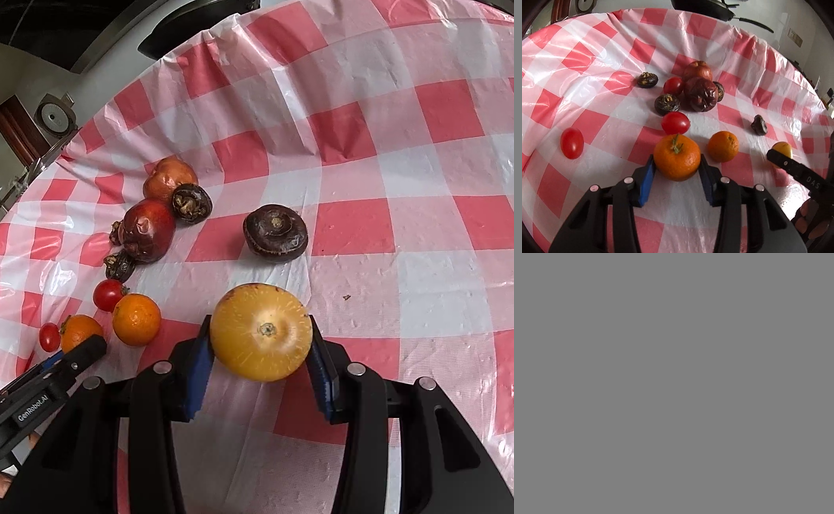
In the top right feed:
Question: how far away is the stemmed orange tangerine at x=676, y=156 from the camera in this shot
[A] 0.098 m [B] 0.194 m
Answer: [A] 0.098 m

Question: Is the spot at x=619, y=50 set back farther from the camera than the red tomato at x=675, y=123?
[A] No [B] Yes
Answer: [B] Yes

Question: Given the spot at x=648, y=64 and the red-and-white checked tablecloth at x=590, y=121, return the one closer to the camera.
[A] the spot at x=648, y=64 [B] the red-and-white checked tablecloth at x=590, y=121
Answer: [B] the red-and-white checked tablecloth at x=590, y=121

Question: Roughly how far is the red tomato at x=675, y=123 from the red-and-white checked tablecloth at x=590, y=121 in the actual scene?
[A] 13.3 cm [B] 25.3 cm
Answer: [A] 13.3 cm

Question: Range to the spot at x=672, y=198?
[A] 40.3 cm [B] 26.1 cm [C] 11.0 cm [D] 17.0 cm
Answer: [C] 11.0 cm

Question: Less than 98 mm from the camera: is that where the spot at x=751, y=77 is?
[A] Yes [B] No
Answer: [B] No

